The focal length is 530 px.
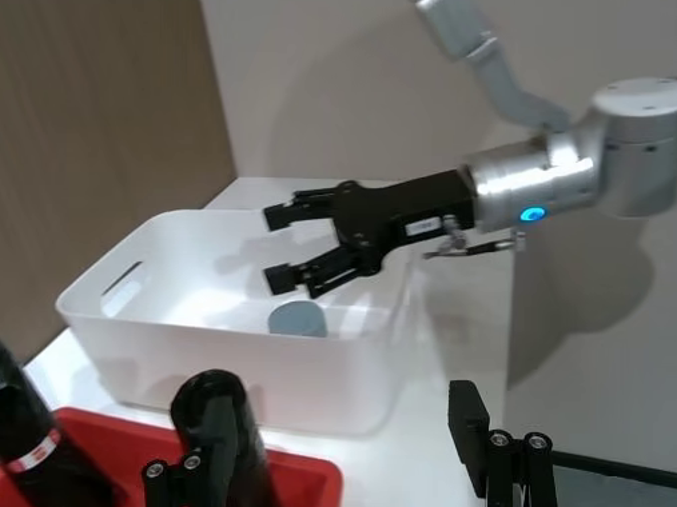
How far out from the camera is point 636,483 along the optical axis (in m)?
1.09

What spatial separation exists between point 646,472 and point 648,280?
0.47 metres

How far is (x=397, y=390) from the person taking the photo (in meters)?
0.48

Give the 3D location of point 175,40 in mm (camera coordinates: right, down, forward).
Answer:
(-239, -313, 752)

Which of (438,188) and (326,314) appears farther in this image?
(326,314)

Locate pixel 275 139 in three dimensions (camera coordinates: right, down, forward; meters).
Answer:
(-0.107, -0.194, 0.885)

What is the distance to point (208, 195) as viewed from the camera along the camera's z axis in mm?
876

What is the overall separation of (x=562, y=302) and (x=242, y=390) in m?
0.77

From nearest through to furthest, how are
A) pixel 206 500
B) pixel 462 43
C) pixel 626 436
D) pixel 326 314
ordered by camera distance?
1. pixel 206 500
2. pixel 462 43
3. pixel 326 314
4. pixel 626 436

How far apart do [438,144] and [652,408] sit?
0.63m

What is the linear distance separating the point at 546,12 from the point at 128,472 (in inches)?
27.79

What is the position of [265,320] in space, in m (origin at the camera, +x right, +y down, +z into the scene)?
(-0.082, 0.075, 0.591)

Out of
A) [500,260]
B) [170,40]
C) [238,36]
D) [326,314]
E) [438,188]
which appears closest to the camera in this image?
[438,188]

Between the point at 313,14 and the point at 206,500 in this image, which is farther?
the point at 313,14

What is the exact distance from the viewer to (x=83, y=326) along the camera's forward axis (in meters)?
0.44

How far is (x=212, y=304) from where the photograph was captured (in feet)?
2.02

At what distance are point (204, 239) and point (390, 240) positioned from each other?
0.31m

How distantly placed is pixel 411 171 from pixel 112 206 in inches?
17.85

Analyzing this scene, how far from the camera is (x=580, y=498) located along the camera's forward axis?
106.4cm

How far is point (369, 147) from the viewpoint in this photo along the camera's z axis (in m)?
0.85

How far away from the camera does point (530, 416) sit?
1063 millimetres

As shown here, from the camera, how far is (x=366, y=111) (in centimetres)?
81.6

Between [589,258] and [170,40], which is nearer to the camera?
[170,40]
